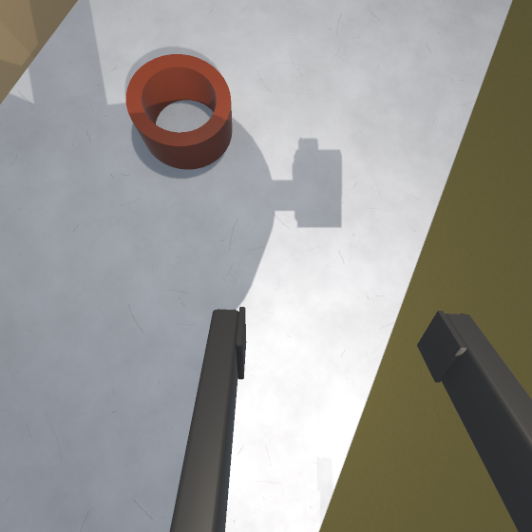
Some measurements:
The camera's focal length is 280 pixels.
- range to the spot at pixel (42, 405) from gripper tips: 0.33m
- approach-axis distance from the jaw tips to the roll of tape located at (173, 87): 0.31m
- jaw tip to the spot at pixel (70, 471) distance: 0.33m
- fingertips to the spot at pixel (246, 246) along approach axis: 0.20m
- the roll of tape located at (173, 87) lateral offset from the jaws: left by 0.13m
